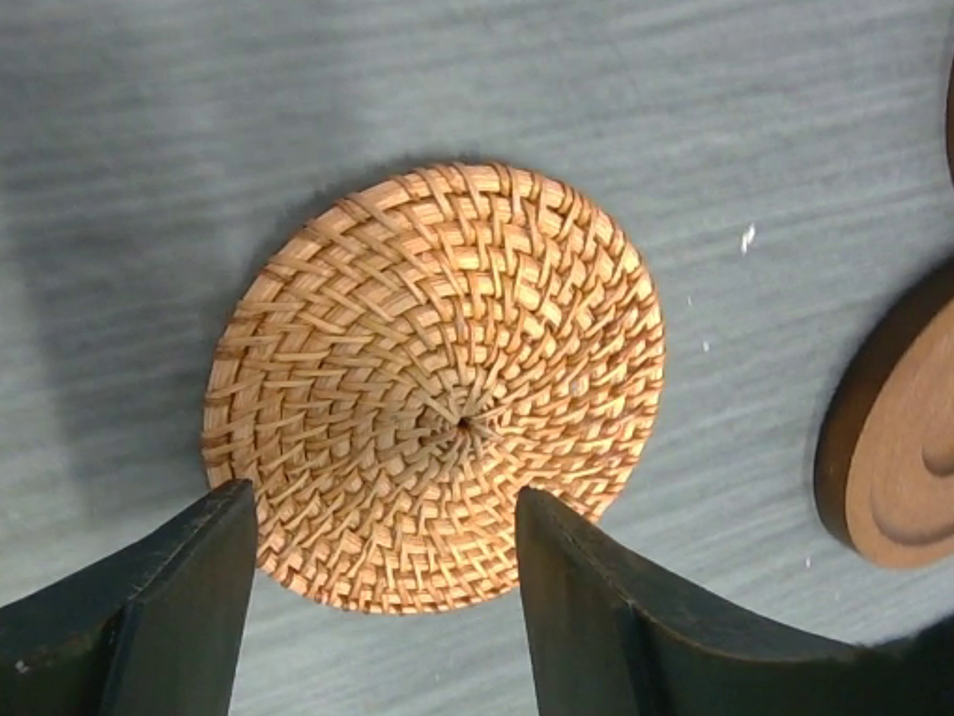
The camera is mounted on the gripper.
the wooden coaster located at (906,436) left-right relation to gripper:
right
L/R of the woven rattan coaster located at (444,350) w.r.t. gripper:
right
the woven rattan coaster located at (444,350) distance from lens (metres):
0.153
